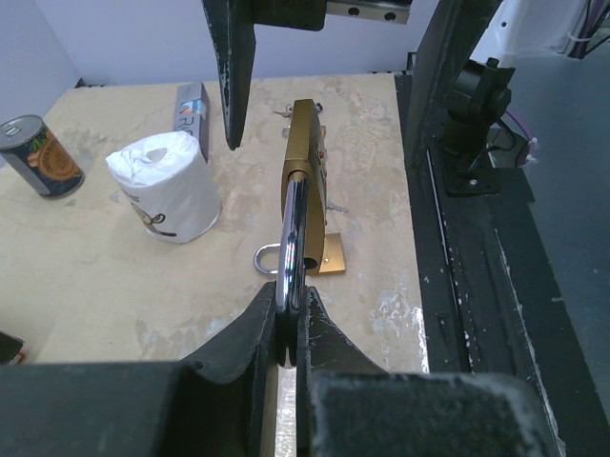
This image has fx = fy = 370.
gripper aperture needed for the white paper roll? I need it in cm.
10.2 cm.

Estimate how far from the lens the white paper roll is. I need it in cm.
43.4 cm.

